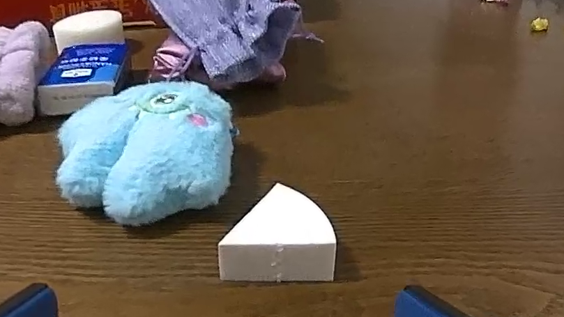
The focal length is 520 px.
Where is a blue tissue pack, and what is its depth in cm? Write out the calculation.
Location: (85, 74)
Edge pixels: (40, 82), (126, 77)
Size in the image = √((126 − 40)² + (82 − 77)²) = 86 px
Physical size ≈ 5.7 cm
Depth = focal length × physical size / size in the image = 520 × 5.7 / 86 = 34.5 cm
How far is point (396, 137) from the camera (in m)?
0.287
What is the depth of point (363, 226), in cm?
22.5
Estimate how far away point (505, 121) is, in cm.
29.9
